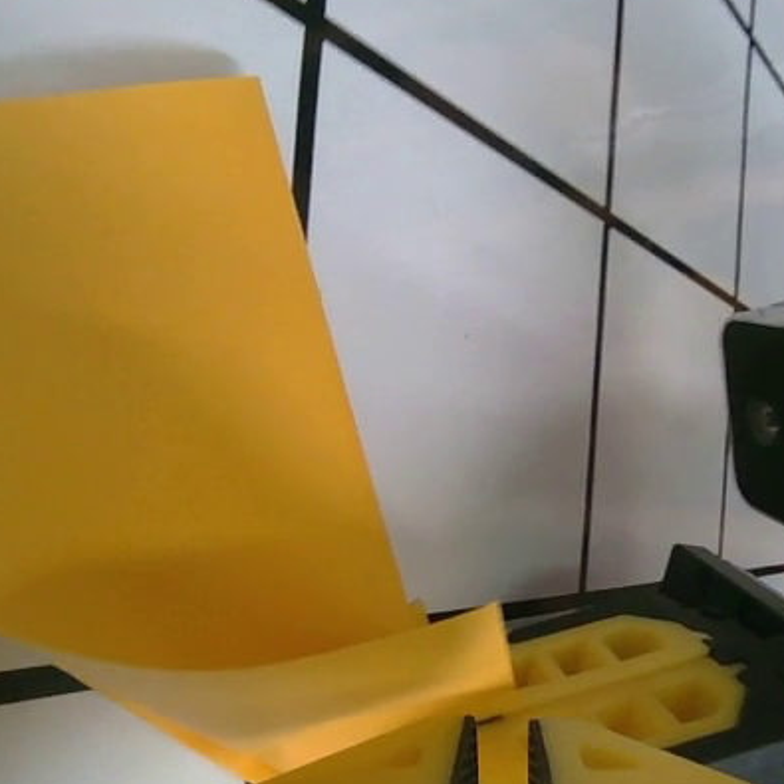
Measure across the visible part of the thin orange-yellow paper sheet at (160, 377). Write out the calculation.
Real span ≈ 8.8 cm
Edges: (131, 87), (197, 737)
Span in pixels = √((197 - 131)² + (737 - 87)²) = 653 px
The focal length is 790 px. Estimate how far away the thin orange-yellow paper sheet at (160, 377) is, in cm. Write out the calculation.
Distance from the camera = focal length × real span / span in pixels = 790 × 8.8 / 653 = 10.6 cm
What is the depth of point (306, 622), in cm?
12.7
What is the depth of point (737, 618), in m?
0.167
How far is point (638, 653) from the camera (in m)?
0.153
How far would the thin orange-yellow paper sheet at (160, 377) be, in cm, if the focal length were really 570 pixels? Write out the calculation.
Distance from the camera = focal length × real span / span in pixels = 570 × 8.8 / 653 = 7.7 cm
